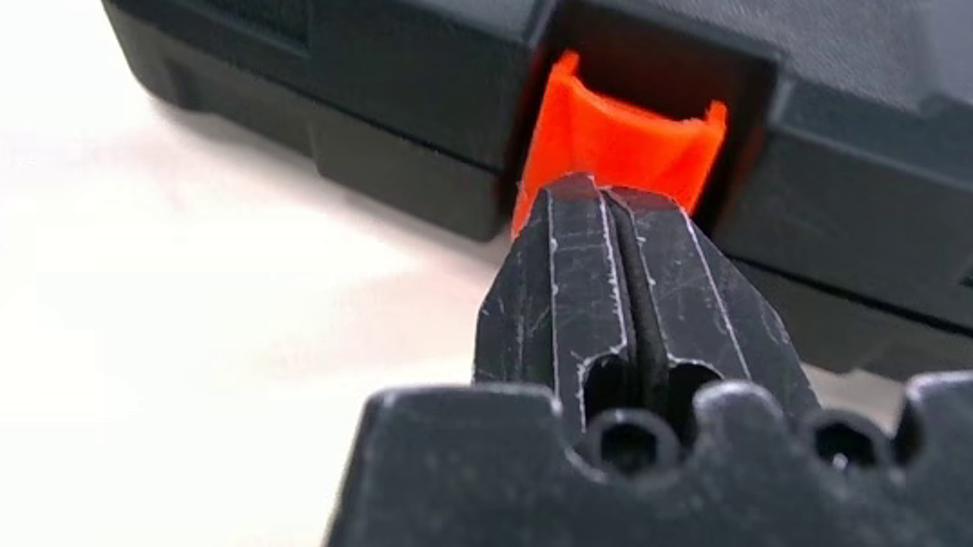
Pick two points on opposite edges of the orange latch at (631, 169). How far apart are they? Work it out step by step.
Physical size: about 3.0 cm
Edge pixels: (534, 140), (702, 190)
Apparent size = sqrt((702 - 534)^2 + (190 - 140)^2) = 175 px
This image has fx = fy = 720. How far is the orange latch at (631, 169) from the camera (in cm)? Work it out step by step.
Depth = focal length * physical size / apparent size = 720 * 3.0 / 175 = 12.3 cm
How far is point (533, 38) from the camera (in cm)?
11.4
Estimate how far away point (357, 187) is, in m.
0.152
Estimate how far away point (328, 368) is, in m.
0.133
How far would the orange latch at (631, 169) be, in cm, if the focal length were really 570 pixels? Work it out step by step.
Depth = focal length * physical size / apparent size = 570 * 3.0 / 175 = 9.8 cm
